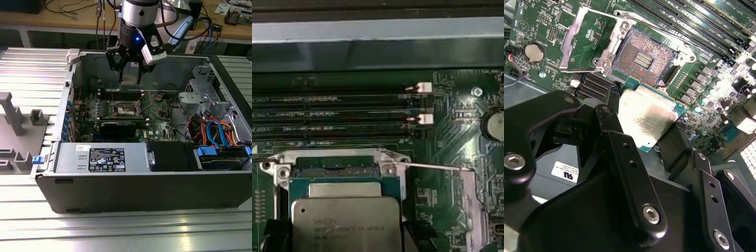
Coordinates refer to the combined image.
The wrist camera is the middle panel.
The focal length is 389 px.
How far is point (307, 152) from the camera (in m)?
0.265
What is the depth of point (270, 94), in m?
0.269
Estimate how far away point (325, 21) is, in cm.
12.2
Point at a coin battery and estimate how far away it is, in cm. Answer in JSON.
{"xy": [499, 127], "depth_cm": 25.9}
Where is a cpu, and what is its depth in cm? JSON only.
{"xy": [345, 246], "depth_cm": 15.1}
